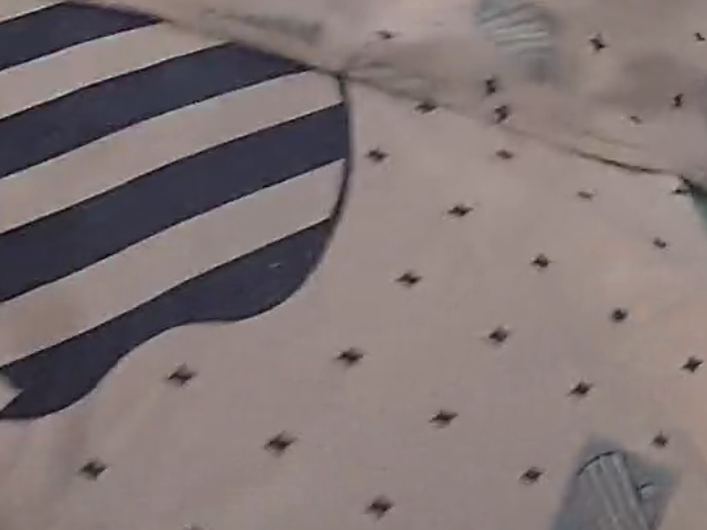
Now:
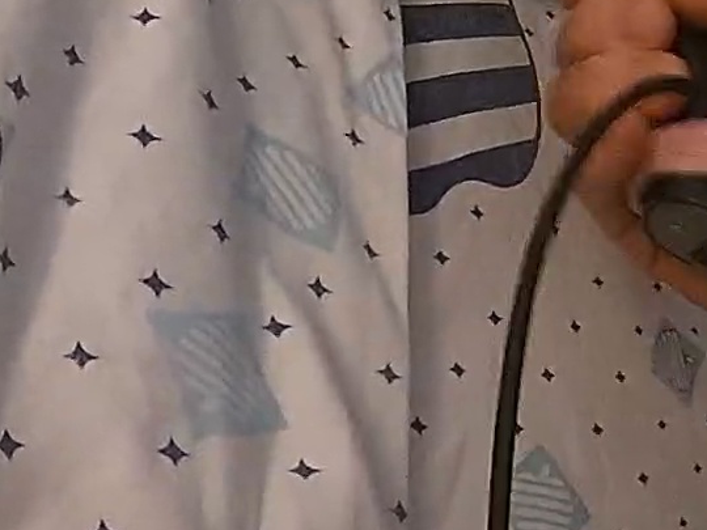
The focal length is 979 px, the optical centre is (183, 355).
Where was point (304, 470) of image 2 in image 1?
out of view
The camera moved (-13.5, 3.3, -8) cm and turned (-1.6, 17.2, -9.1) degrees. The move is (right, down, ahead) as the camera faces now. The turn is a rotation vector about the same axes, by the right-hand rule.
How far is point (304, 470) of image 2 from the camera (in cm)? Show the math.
Same point in image 1: out of view, so can't triangulate
Estimated depth ≈ 19.6 cm
